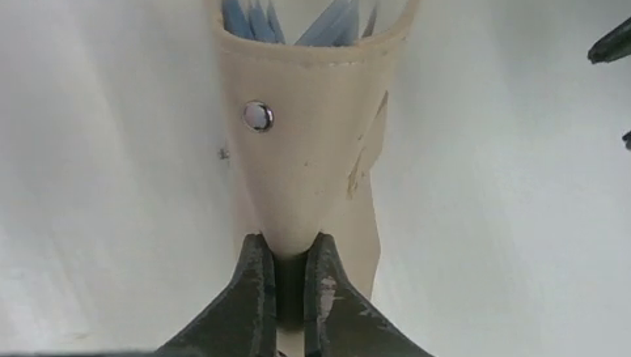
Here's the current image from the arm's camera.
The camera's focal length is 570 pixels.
(1) How far is the point at 173,157 from me, looking through this camera? In meters, please.
Solution: 0.232 m
(2) Can you estimate how far the point at 619,272 is from the point at 254,243? In meters, please.
Solution: 0.230 m
(3) i need the depth for the point at 619,272
In meters, please.
Solution: 0.285 m
(4) In this image, which is closer: the point at 486,109 or the point at 263,143?
Solution: the point at 263,143
(5) Quick one: the point at 187,115 nearer the lens than the point at 254,243? True or false?
Solution: false
